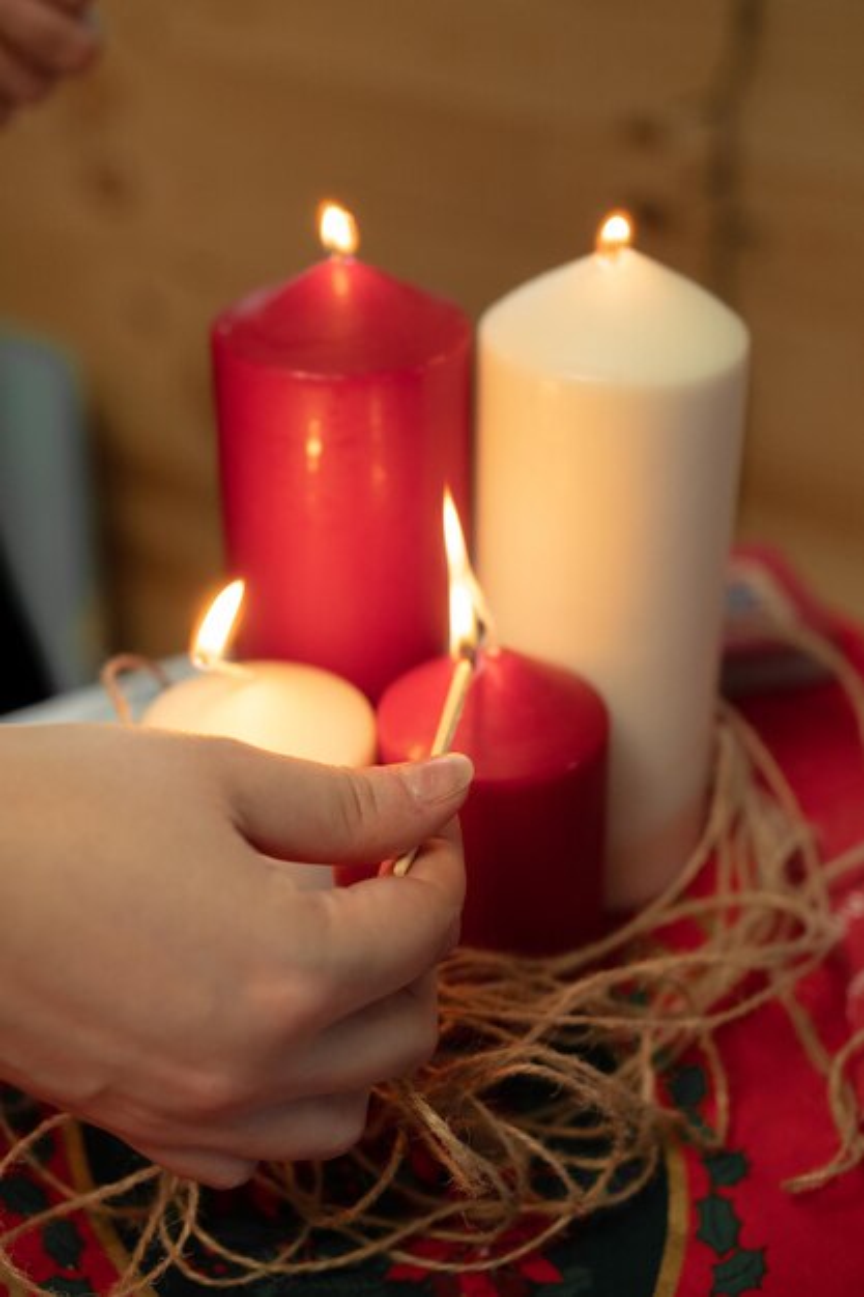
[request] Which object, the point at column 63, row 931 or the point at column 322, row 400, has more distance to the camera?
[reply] The point at column 322, row 400
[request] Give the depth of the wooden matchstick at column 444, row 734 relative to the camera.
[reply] 47.2 centimetres
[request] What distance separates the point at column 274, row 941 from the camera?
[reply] 41.3 centimetres
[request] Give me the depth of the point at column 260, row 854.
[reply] 42.7 centimetres
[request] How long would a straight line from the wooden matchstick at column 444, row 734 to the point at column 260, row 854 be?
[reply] 6.0 centimetres
